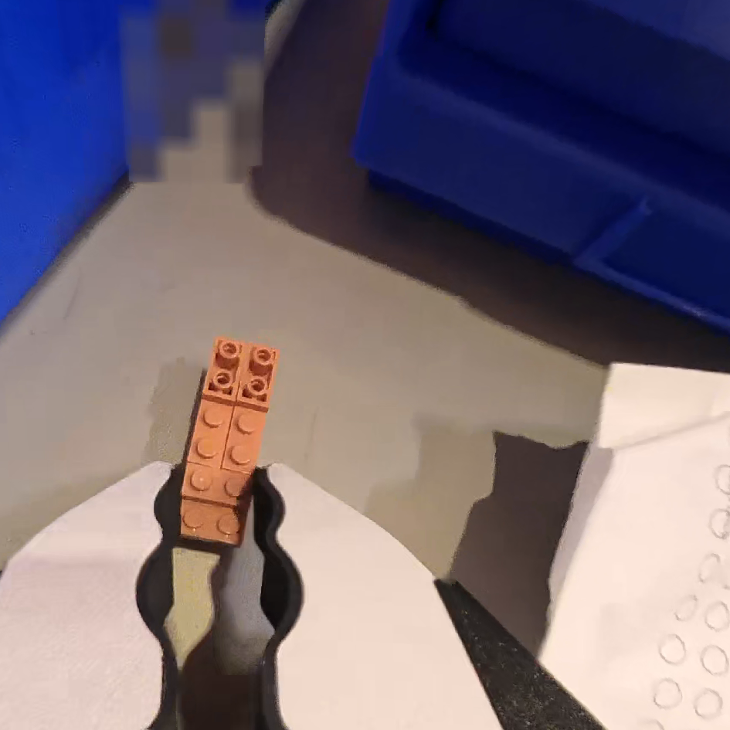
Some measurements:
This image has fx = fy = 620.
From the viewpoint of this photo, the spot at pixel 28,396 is 15 centimeters away.
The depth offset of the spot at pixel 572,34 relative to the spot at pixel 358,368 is -3 centimeters.
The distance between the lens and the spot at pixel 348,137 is 21 centimeters.
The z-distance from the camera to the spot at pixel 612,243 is 17 centimeters.
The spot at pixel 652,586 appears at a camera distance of 13 centimeters.
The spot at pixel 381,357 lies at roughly 18 centimeters from the camera.
